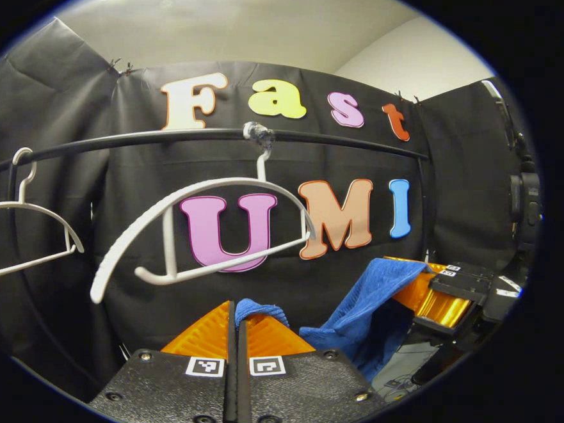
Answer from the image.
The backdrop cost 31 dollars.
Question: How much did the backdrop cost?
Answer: The backdrop cost 31 dollars.

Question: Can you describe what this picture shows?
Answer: A fisheye view shows robot grippers handling a blue cloth in front of a black backdrop with colorful letters and white hangers on a rail.

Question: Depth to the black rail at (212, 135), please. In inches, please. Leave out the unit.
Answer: 8.7

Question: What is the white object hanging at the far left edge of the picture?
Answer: It is a white clothes hanger, partly cut off by the edge of the view.

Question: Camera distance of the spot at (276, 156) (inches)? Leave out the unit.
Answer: 25.9

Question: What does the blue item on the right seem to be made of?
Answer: Soft fabric

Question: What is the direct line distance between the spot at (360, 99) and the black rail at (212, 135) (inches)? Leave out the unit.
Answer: 38.0

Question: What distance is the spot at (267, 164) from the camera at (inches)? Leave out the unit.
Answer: 25.5

